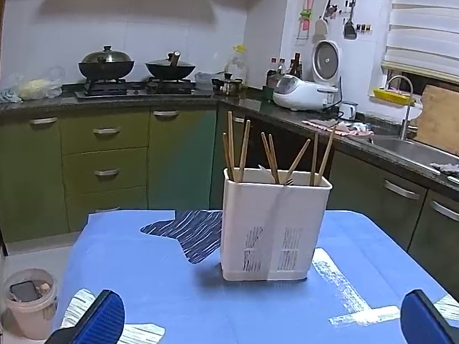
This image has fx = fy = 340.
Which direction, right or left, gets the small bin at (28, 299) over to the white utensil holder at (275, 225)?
Right.

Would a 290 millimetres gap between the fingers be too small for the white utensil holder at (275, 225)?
No.

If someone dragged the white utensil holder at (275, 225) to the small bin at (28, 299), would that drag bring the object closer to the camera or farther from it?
Farther.

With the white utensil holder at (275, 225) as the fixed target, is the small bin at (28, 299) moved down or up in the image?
Up.

